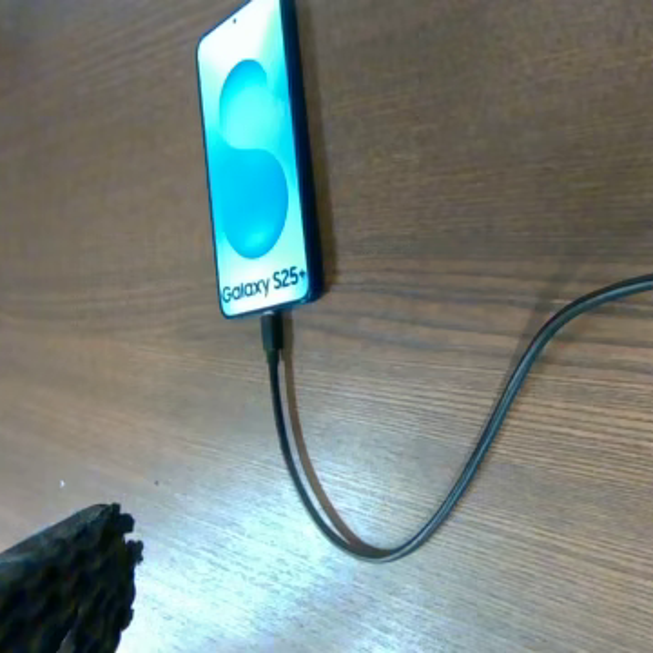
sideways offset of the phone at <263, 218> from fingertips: Left by 7.8 cm
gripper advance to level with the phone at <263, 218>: 22.2 cm
